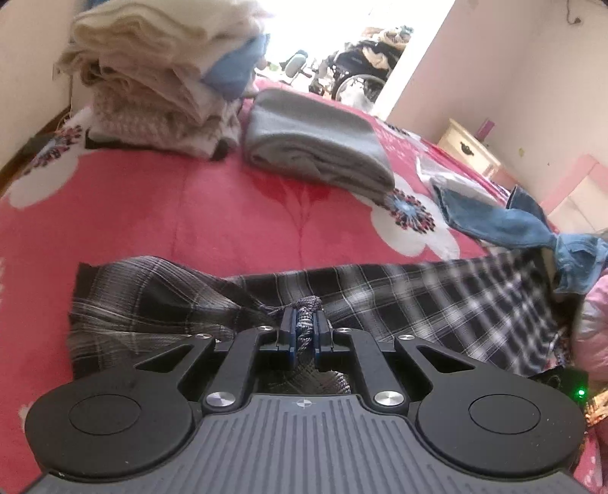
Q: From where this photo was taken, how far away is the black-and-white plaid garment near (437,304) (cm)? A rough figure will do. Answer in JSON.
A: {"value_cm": 30}
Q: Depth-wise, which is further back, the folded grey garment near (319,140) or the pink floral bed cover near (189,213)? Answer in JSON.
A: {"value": "folded grey garment"}
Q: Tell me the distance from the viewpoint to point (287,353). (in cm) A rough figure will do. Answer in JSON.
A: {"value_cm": 9}
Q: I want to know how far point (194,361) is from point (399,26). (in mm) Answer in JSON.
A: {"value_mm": 2195}
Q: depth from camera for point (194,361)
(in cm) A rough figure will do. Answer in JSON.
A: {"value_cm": 7}
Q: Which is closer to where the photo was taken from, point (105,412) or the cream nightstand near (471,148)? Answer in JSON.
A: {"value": "point (105,412)"}
